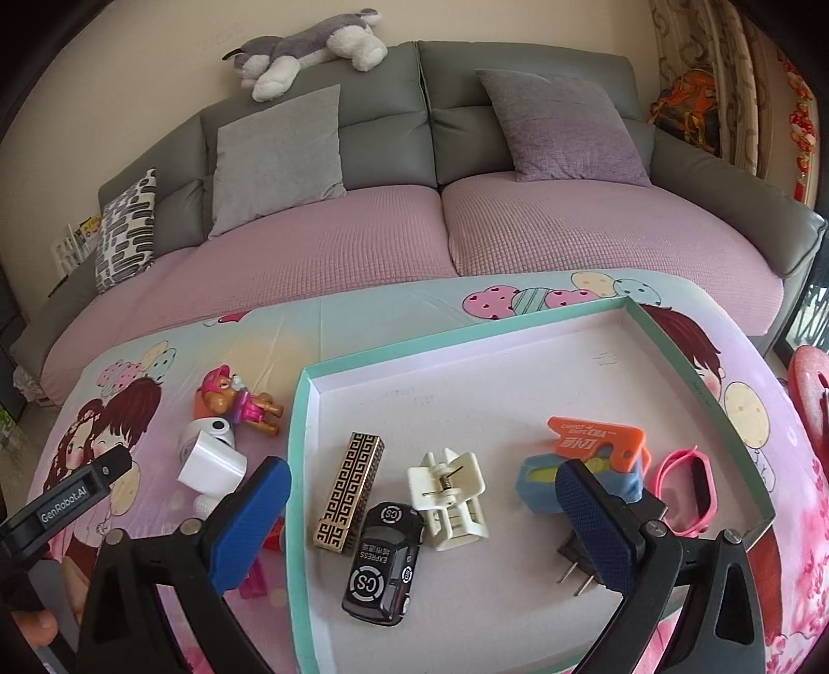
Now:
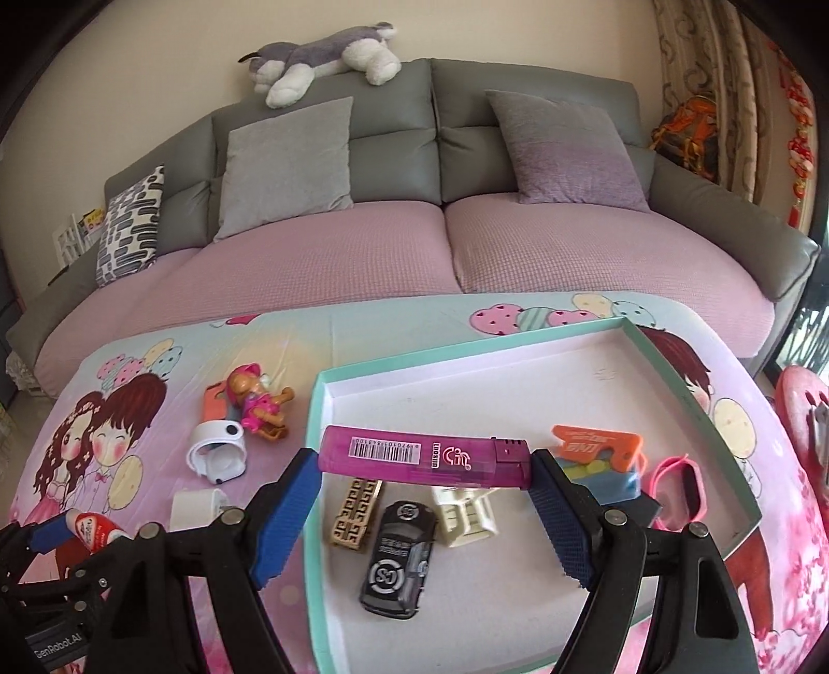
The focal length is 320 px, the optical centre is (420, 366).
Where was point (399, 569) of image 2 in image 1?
[379, 576]
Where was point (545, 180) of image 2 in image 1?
[541, 157]
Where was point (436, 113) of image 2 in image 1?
[426, 96]
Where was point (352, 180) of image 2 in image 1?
[343, 167]
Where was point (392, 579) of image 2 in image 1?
[372, 587]
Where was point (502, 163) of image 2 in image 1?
[497, 141]
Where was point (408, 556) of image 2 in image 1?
[388, 563]
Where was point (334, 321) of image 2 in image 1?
[323, 313]
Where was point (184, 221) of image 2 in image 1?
[179, 221]
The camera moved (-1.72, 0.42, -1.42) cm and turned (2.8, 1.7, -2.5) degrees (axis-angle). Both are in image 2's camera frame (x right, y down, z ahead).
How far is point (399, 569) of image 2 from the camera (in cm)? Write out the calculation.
In image 1: (379, 576)
Lens distortion: too large to triangulate
Estimated depth ~ 13.7 cm
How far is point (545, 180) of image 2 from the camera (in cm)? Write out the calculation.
In image 1: (541, 157)
Lens distortion: too large to triangulate
Estimated depth ~ 62.7 cm
